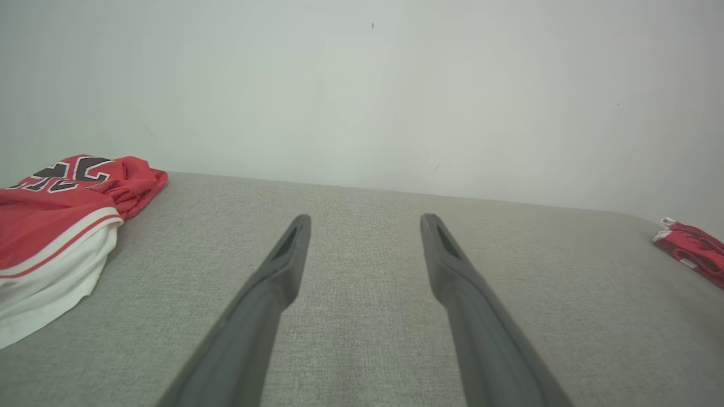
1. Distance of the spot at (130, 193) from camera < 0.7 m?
yes
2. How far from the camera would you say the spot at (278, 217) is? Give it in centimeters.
Its depth is about 32.1 cm.
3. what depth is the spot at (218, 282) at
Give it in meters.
0.225 m or so.
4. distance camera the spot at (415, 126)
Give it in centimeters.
56.7 cm or so.
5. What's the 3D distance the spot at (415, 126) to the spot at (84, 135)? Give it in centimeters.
That's roughly 66.0 cm.
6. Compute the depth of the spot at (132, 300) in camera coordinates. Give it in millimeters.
I'd say 200 mm.
